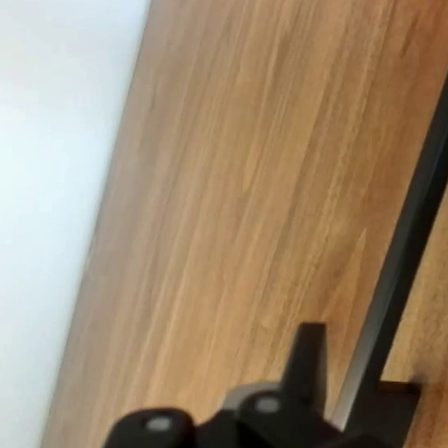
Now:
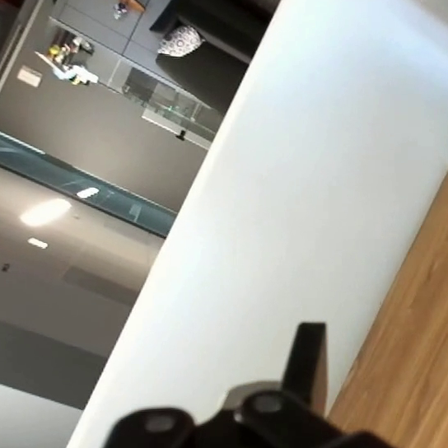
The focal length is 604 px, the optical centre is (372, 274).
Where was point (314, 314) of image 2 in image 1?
[13, 182]
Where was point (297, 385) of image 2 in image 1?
on the gripper
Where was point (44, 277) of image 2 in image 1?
out of view
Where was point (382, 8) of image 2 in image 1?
out of view
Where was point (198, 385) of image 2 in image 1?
out of view
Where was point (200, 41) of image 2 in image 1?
out of view
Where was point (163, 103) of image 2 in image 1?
out of view
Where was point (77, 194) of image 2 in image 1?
out of view
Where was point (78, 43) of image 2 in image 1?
out of view
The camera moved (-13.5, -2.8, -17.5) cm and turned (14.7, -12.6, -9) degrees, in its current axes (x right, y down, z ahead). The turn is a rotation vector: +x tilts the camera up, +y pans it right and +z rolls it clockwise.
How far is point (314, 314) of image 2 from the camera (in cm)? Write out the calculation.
Match in image 1: (13, 182)
Lens distortion: small
Corrected for the turn = (13, 182) rotated by (-14.7, 12.6, 9) degrees = (183, 300)
Disparity in x = 183 − 314 = -131 px
Pixels from centre = 183 − 372 = -189 px
Depth = (focal length × move right − pixels from centre × move ahead) / disparity = (604 × (-13.5) − (-189) × (-17.5)) / (-131) = (-8154 − 3307.5) / (-131) = -11461.5 / (-131) = 87.5 cm
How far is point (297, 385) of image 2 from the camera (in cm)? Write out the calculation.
Match in image 1: it moves with the camera, so can't triangulate
Estimated depth ≈ 12.6 cm
